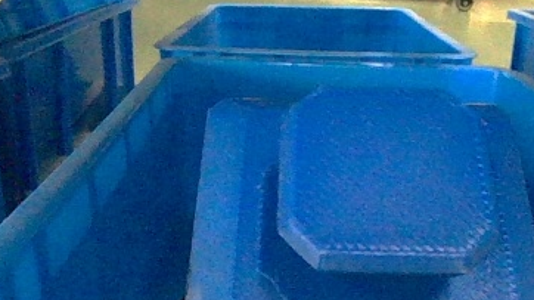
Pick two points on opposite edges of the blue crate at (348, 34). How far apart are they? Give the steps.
True size ≈ 31.7 cm
Endpoints: (175, 31), (449, 37)
Size in pixels = √((449 - 175)² + (37 - 31)²) = 274 px
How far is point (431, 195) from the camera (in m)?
0.063
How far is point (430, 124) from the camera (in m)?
0.071
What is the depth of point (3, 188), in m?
0.525
